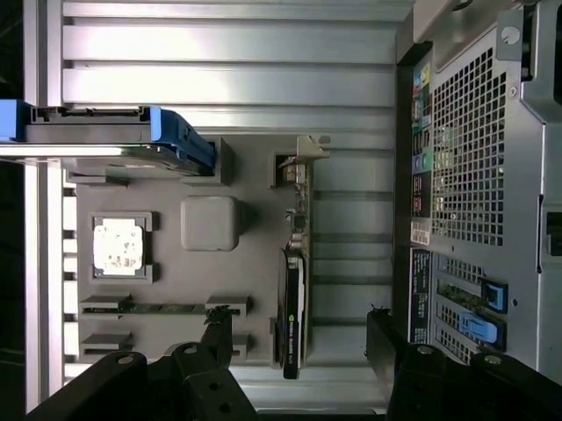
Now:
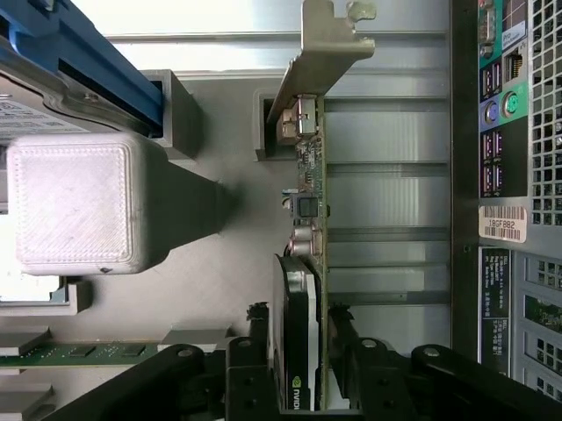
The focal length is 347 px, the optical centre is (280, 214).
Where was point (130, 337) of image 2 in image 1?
[183, 301]
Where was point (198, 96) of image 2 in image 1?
[232, 145]
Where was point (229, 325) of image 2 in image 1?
[248, 295]
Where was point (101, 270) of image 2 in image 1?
[217, 249]
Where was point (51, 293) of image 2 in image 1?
[136, 270]
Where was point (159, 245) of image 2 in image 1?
[236, 240]
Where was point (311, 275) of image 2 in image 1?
[300, 259]
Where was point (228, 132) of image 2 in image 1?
[251, 168]
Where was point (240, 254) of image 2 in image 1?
[256, 248]
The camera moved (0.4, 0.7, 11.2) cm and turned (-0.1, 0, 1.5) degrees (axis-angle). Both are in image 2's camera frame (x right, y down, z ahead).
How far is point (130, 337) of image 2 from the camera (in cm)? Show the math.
Match in image 1: (183, 301)
Lens distortion: small
Without the rotation = (183, 301) rotated by (0.1, 0, -1.5) degrees = (185, 303)
Disparity in x = 185 - 130 = 55 px
Pixels from centre = 185 - 280 = -95 px
Depth = (focal length · move right - pixels from centre · move ahead) / disparity = (347 · 0.4 - (-95) · 11.2) / 55 = (138.8 - (-1064)) / 55 = 1202.8 / 55 = 21.9 cm
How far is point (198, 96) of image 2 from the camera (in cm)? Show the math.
Match in image 1: (232, 145)
Lens distortion: small
Without the rotation = (232, 145) rotated by (0.1, 0, -1.5) degrees = (230, 146)
Disparity in y = 146 - 96 = 50 px
Pixels from centre = 146 - 214 = -68 px
Depth = (focal length · move down - pixels from centre · move ahead) / disparity = (347 · 0.7 - (-68) · 11.2) / 50 = (242.9 - (-761.6)) / 50 = 1004.5 / 50 = 20.1 cm
